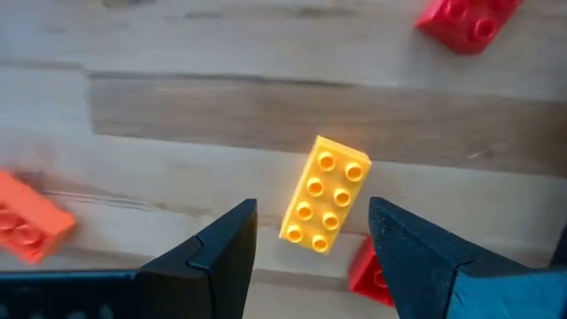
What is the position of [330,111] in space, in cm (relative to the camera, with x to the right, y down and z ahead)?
(2.4, -2.8, 16.9)

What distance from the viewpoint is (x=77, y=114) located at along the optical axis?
0.593 feet

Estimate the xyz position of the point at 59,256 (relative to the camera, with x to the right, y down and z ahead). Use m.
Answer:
(-0.172, 0.073, 0.213)

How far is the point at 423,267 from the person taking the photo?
71mm

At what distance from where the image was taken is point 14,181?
190mm

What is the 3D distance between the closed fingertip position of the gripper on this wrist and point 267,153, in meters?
0.077

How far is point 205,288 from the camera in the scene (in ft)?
0.184

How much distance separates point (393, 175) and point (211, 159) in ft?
0.377

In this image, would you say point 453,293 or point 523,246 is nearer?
point 453,293

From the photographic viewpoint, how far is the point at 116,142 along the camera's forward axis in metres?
0.184

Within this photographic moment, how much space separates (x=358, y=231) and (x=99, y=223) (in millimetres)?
181

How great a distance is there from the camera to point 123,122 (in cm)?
18.0

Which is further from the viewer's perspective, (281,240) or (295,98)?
(281,240)

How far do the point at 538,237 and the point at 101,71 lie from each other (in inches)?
11.53

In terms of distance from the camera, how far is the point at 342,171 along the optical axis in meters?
0.156

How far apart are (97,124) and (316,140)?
0.139 metres

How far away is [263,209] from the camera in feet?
0.624

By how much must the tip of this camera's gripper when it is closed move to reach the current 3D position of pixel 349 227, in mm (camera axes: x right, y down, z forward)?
(29, 26, 81)

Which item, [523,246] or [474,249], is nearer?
[474,249]

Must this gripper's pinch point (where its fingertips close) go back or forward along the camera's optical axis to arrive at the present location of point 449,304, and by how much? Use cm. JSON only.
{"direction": "back", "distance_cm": 4.8}

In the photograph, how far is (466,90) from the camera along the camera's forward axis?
6.34 inches

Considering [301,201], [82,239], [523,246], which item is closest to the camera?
[301,201]

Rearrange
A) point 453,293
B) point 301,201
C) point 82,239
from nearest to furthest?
point 453,293, point 301,201, point 82,239

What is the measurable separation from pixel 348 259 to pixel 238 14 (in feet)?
0.551

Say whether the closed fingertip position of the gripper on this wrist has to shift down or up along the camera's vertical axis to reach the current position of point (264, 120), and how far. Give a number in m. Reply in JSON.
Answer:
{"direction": "up", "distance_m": 0.042}

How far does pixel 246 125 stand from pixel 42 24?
13.3 cm

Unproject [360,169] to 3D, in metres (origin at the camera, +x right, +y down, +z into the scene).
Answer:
(0.038, 0.005, 0.153)
